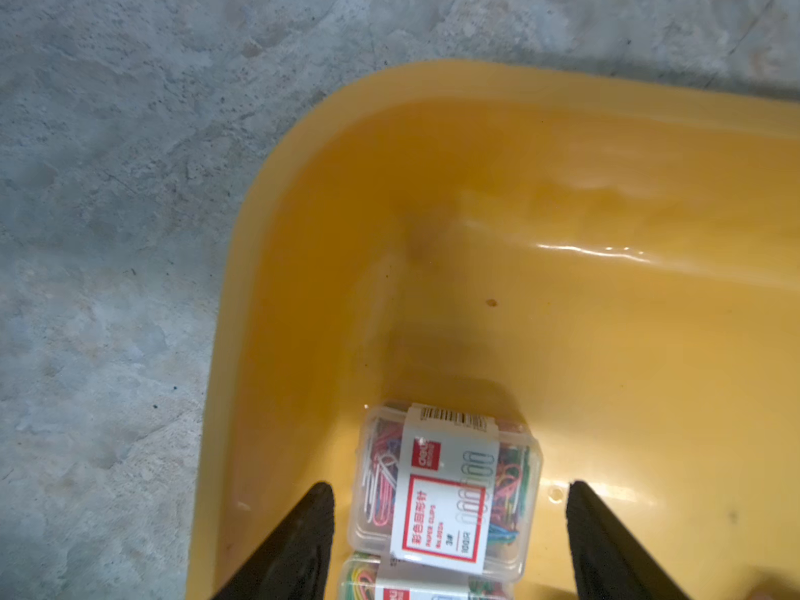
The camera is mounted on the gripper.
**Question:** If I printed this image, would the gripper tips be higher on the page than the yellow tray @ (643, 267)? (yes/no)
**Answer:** no

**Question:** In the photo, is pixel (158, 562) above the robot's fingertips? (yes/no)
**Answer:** no

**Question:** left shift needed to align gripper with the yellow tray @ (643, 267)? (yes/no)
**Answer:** no

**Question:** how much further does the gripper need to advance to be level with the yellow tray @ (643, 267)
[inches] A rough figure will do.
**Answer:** 3 inches

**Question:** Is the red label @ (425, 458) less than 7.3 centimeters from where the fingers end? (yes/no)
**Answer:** yes

